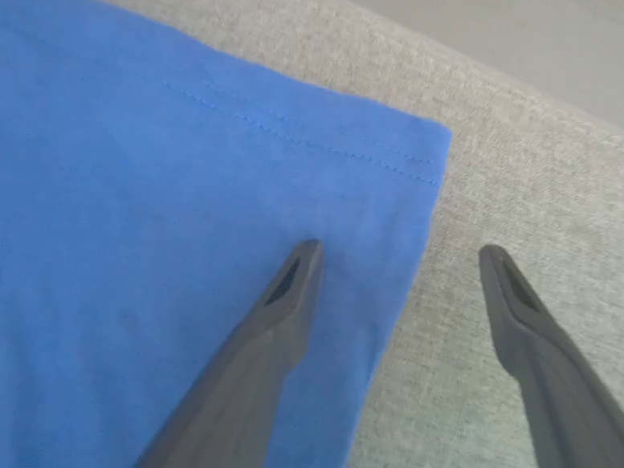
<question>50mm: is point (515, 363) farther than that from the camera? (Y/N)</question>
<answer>Y</answer>
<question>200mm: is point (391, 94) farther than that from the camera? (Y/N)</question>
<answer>N</answer>
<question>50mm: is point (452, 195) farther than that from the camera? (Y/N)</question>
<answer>Y</answer>
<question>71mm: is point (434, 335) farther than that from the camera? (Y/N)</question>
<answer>Y</answer>
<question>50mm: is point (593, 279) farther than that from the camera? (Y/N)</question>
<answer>Y</answer>
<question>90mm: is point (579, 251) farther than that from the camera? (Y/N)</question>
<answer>Y</answer>
